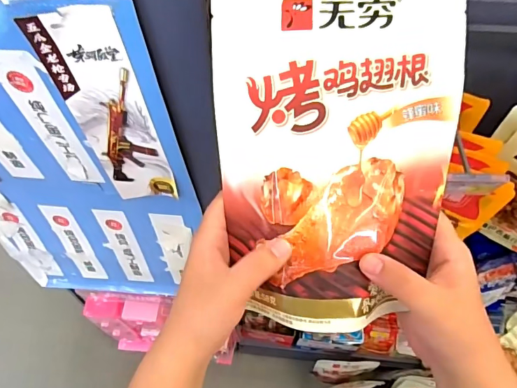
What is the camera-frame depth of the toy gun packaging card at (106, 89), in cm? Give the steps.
Edges: (58, 7), (172, 197)
Physical size parallel to the image plane ≈ 22.8 cm
Size in pixels = √((172 - 58)² + (197 - 7)²) = 222 px
Focal length ≈ 410 px
Distance = focal length · physical size / size in pixels = 410 · 22.8 / 222 = 42.1 cm
